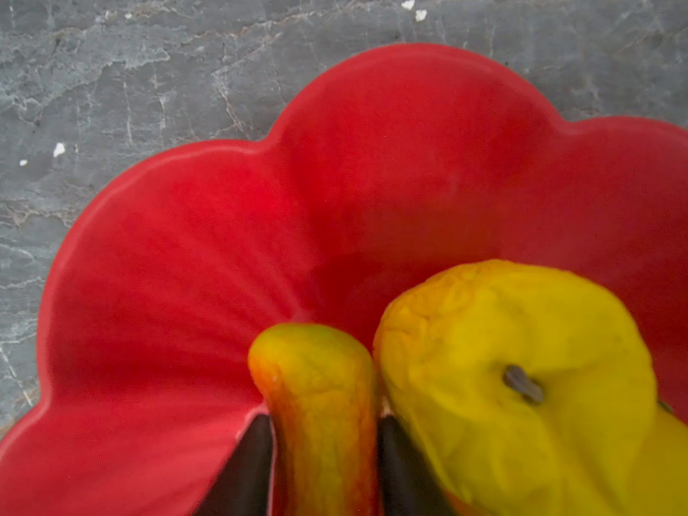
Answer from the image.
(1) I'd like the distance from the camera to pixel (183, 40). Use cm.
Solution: 13.4 cm
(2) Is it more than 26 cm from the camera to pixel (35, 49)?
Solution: nope
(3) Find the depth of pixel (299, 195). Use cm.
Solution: 10.2 cm
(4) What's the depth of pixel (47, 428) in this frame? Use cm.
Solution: 8.1 cm
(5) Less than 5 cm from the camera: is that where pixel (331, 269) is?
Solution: nope
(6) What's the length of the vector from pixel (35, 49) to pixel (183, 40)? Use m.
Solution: 0.066 m
